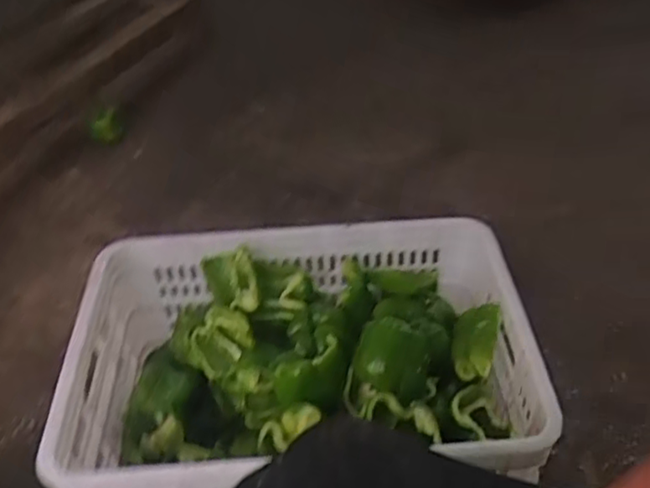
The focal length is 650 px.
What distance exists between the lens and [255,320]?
892 millimetres

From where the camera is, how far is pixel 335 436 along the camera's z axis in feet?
1.75

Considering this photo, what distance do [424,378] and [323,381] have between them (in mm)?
131

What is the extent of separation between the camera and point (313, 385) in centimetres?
76.8

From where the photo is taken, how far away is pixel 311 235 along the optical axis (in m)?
0.92

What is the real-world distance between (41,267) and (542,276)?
102.2 cm

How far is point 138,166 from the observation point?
5.338 ft

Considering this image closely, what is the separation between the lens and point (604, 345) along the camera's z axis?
1.61m

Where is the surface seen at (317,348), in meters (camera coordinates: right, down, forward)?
(-0.009, 0.127, 0.798)

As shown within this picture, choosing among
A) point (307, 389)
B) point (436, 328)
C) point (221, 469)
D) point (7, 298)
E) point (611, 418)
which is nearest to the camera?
point (221, 469)

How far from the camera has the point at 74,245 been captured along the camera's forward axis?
1342mm

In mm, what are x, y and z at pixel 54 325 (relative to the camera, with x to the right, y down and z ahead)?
(-528, 159, 1275)

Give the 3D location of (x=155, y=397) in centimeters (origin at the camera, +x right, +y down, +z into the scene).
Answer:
(-21.6, 19.6, 83.5)

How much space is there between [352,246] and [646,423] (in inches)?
21.25

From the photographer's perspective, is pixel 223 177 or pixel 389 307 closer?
pixel 389 307

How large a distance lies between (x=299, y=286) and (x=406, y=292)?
0.15 meters

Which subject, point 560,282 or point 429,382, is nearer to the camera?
point 429,382

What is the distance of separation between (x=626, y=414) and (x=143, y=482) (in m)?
0.75

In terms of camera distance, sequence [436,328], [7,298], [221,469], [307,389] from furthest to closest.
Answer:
[7,298]
[436,328]
[307,389]
[221,469]

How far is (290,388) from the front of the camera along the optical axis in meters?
0.78

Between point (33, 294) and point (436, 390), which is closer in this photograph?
point (436, 390)

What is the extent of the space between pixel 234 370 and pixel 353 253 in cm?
23.8

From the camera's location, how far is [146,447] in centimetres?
84.4
